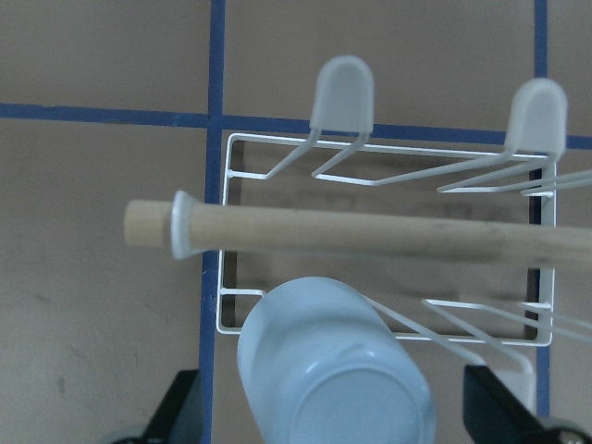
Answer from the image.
Input: If I'm looking through this camera, how far away is the surface at <15, 278>? Answer in millimeters.
Output: About 282 millimeters
Input: Could you estimate how far the surface at <210, 234> is from the camera? Answer in millimeters.
Output: About 118 millimeters
Input: How far is the surface at <219, 107> from where the picture was taken? Answer in millimeters.
Output: About 295 millimeters
Input: Is the camera closer to the surface at <152, 233> than to the surface at <465, 304>? True or false?
Output: True
Input: camera to the surface at <438, 167> distance pls
Answer in millimeters.
Output: About 303 millimeters
Input: What's the distance to the surface at <224, 232> from the camera position? Answer in millimeters.
Output: About 118 millimeters
Input: Determine the distance from the surface at <152, 233> to the surface at <210, 234>. Answer in millimeters.
Output: About 16 millimeters
